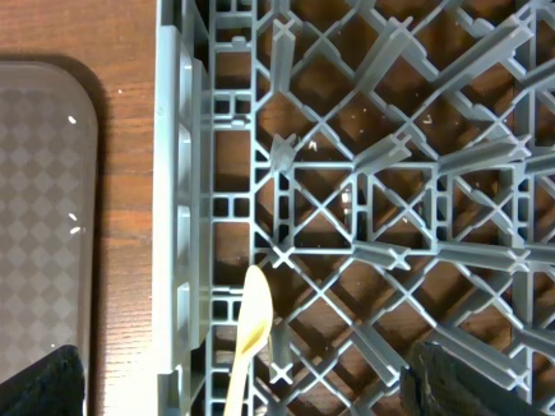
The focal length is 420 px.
Along the gripper's pointing direction, the spoon lies ahead of the fingertips by 0.135 m.
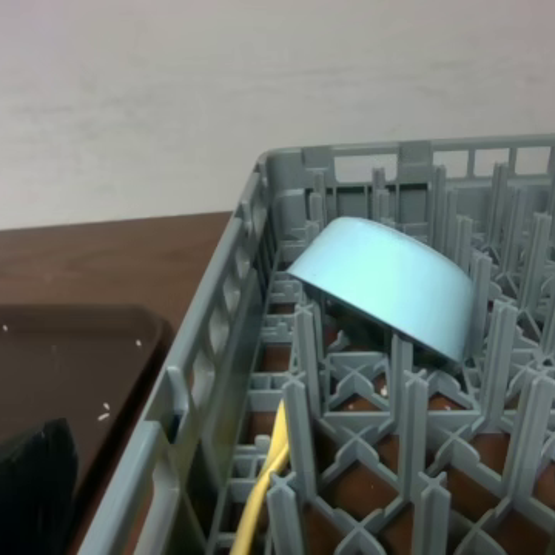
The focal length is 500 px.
Along the gripper's pointing direction, the light blue bowl located at <366, 262> lies ahead of the fingertips by 0.170 m.
